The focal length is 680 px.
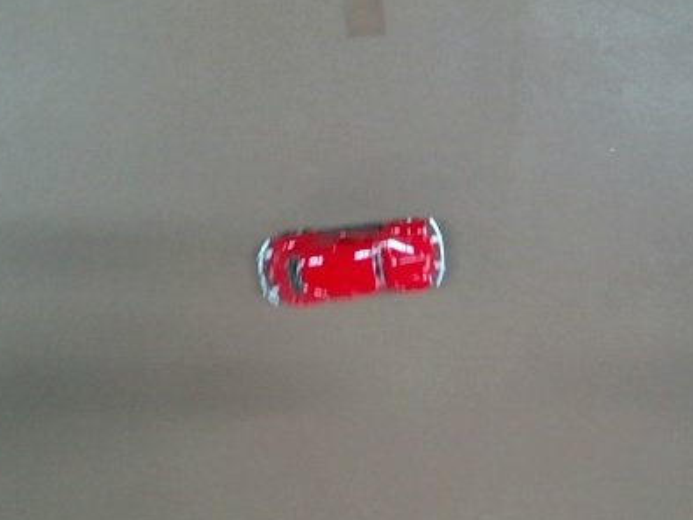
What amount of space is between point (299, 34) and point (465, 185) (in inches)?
5.42

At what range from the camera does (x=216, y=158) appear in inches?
17.26

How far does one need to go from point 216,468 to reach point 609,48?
1.251ft

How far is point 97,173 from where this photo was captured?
44.1 centimetres

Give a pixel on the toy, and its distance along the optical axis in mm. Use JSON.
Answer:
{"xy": [353, 262], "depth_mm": 422}

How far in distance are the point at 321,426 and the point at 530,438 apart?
148mm

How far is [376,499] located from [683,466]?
0.745 ft

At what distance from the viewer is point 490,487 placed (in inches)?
18.74

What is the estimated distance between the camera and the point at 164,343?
1.510ft

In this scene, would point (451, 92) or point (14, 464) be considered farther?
point (14, 464)

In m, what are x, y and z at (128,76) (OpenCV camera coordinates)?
(-0.130, -0.110, 0.430)

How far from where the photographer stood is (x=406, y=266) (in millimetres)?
423

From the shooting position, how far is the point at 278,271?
436 mm

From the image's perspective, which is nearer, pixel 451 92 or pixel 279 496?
pixel 451 92

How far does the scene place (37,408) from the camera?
0.469m

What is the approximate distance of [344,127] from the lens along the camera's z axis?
17.06 inches

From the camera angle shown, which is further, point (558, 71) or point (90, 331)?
point (90, 331)

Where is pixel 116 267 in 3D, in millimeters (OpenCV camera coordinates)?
(-147, 6, 451)
